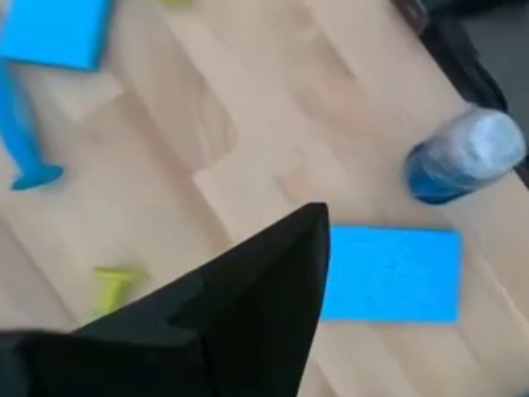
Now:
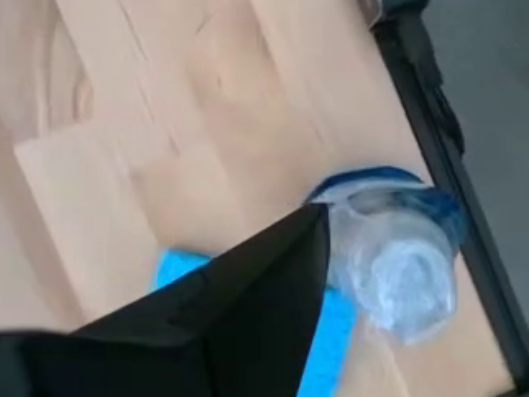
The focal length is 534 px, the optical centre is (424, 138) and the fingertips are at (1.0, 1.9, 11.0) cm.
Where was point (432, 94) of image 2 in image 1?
[472, 66]
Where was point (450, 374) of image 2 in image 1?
out of view
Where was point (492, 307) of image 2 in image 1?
out of view
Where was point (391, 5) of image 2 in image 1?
[432, 10]
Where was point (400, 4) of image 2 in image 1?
[437, 7]
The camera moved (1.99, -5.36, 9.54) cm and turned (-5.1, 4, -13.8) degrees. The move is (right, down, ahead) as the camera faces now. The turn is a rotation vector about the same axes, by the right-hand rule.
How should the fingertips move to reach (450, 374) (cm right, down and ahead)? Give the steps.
In image 1: out of view, so can't triangulate
Depth: about 30.7 cm
Right of the camera = (x - centre x) * depth / focal length = (450 - 424) * 30.7 / 534 = 1.5 cm
Down from the camera = (y - centre y) * depth / focal length = (374 - 138) * 30.7 / 534 = 13.6 cm
From the fingertips = (right, down, depth) - fingertips = (1.5, 13.6, 30.7) - (1.0, 1.9, 11.0) = (0.5, 11.7, 19.7) cm
Would closing now pinch that exact spot? no
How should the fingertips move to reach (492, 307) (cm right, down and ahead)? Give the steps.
In image 1: out of view, so can't triangulate
Depth: about 31.2 cm
Right of the camera = (x - centre x) * depth / focal length = (492 - 424) * 31.2 / 534 = 4.0 cm
Down from the camera = (y - centre y) * depth / focal length = (307 - 138) * 31.2 / 534 = 9.9 cm
From the fingertips = (right, down, depth) - fingertips = (4.0, 9.9, 31.2) - (1.0, 1.9, 11.0) = (3.0, 8.0, 20.2) cm
Would closing now pinch that exact spot? no
